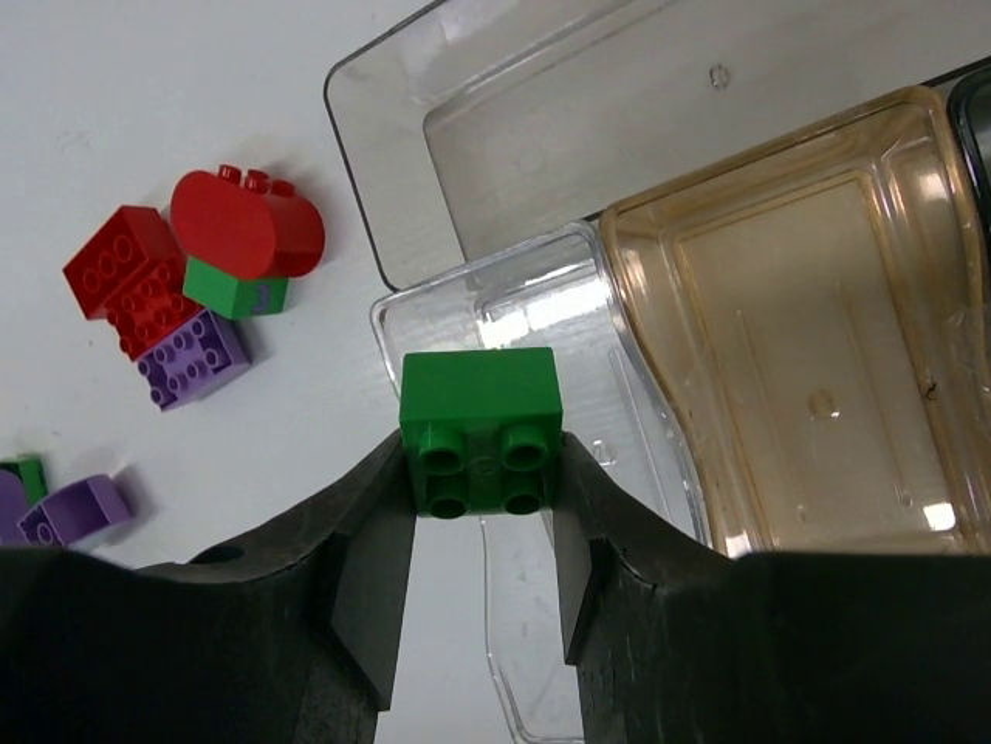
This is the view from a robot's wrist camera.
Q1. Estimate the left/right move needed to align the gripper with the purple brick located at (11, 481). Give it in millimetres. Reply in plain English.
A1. Laterally, the purple brick located at (11, 481) lies away from the gripper tips by 312mm to the left.

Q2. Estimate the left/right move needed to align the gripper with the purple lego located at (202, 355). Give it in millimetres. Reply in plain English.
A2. Laterally, the purple lego located at (202, 355) lies away from the gripper tips by 146mm to the left.

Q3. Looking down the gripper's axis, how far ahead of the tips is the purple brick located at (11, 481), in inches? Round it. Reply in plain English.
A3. The remaining forward travel before the fingers are even with the purple brick located at (11, 481) is 4in.

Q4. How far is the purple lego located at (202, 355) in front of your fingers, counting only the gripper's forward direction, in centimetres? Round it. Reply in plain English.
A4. The purple lego located at (202, 355) lies ahead of the gripper tips, along the gripper axis, by 11cm.

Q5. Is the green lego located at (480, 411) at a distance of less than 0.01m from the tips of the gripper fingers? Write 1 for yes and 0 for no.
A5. 0

